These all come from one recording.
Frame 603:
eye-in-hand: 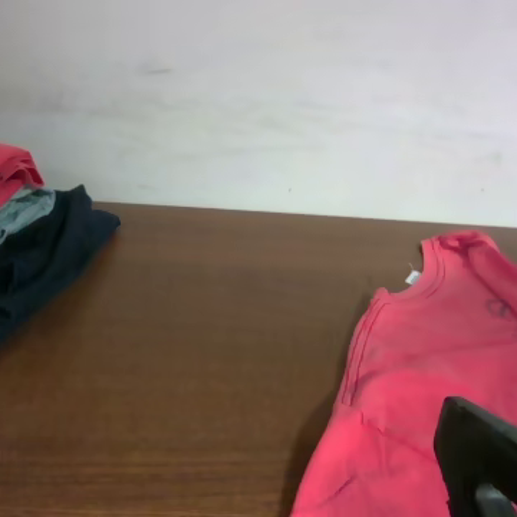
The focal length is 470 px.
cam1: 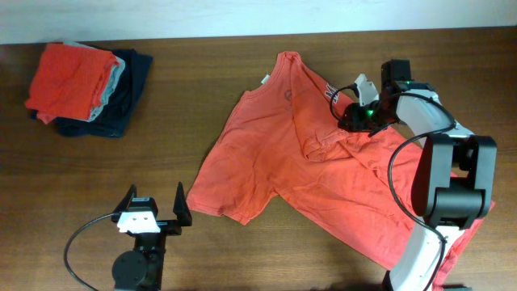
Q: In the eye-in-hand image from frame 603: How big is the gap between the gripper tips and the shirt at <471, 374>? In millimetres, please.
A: The gap is 346 millimeters.
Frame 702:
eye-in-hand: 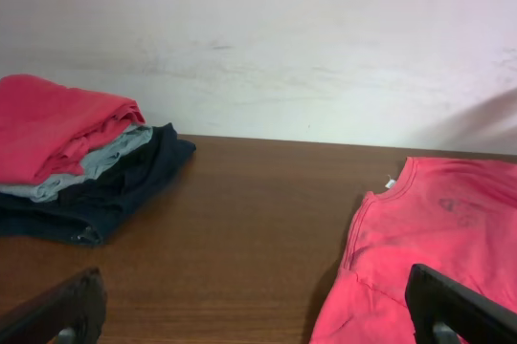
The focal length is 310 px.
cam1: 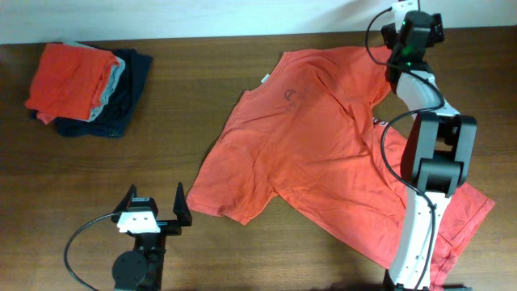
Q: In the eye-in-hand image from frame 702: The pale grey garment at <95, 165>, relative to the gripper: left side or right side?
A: Pretty sure it's left.
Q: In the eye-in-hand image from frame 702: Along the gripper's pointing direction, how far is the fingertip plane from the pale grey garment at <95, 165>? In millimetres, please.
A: Roughly 286 millimeters.
